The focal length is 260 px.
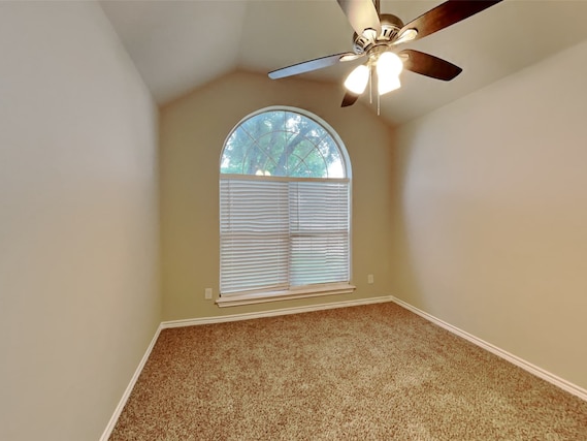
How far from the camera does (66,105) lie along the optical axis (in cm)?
104

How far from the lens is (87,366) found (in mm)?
1208

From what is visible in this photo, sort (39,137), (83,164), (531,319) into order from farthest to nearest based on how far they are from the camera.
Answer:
(531,319), (83,164), (39,137)

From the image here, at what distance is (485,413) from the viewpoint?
1581 mm

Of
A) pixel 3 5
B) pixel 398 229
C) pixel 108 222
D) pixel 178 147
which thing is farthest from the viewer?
pixel 398 229

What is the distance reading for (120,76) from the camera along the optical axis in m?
1.60

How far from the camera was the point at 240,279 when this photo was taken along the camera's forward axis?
301cm

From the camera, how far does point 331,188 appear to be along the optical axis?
335cm

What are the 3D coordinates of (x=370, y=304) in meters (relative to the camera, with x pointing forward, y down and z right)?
(3.43, 1.10, 1.01)

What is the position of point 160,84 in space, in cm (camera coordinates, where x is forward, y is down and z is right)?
(222, -116, -114)

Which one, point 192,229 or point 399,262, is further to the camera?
point 399,262

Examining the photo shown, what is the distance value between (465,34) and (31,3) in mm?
2559

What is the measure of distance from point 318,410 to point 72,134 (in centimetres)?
193

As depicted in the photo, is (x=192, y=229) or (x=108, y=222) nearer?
(x=108, y=222)

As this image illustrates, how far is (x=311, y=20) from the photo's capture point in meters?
2.11

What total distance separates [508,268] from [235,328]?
2.55 m

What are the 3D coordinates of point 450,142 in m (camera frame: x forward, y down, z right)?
(2.68, -0.80, 1.60)

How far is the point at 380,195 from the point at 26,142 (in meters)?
3.33

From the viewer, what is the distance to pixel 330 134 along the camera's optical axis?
133 inches

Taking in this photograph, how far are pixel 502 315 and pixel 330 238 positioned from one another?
183 centimetres

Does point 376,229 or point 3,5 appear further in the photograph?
point 376,229

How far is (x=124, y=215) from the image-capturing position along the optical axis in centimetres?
166

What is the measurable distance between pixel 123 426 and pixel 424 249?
304 cm
